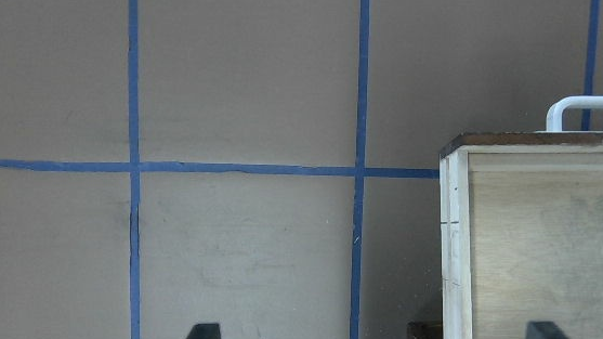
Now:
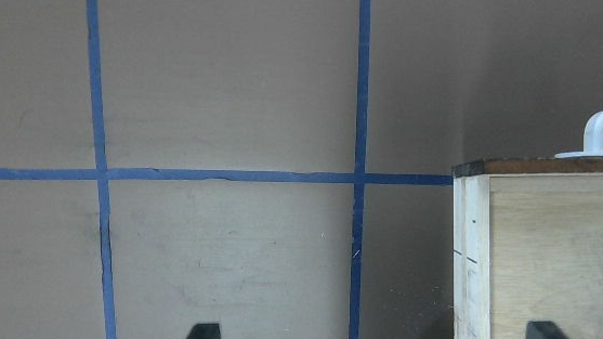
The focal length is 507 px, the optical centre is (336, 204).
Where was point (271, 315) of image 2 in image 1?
[280, 296]
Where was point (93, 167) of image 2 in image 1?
[127, 160]
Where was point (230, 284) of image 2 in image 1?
[244, 266]
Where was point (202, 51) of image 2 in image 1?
[226, 62]
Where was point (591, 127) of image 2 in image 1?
[551, 113]
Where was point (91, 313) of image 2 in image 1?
[118, 293]
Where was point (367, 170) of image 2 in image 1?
[366, 165]
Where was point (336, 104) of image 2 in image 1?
[339, 107]
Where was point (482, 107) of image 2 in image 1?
[465, 110]
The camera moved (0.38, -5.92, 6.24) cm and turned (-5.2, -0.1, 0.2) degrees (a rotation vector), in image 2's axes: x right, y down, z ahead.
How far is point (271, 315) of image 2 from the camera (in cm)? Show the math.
Match in image 1: (280, 296)
Lens distortion: small
Without the rotation = (280, 296) rotated by (5.2, 0.1, -0.2) degrees = (282, 249)
Shift in y = 249 - 315 = -66 px
Pixels from centre = 249 - 204 = 45 px
Depth = (focal length · move down - pixels from centre · move ahead) / shift = (507 · (-5.92) - 45 · 6.24) / (-66) = (-3001.44 - 280.8) / (-66) = -3282.24 / (-66) = 49.7 cm
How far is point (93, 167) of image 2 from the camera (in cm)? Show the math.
Match in image 1: (127, 160)
Lens distortion: small
Without the rotation = (127, 160) rotated by (5.2, 0.1, -0.2) degrees = (125, 114)
Shift in y = 114 - 167 = -53 px
Pixels from centre = 114 - 204 = -90 px
Depth = (focal length · move down - pixels from centre · move ahead) / shift = (507 · (-5.92) - (-90) · 6.24) / (-53) = (-3001.44 - (-561.6)) / (-53) = -2439.84 / (-53) = 46.0 cm
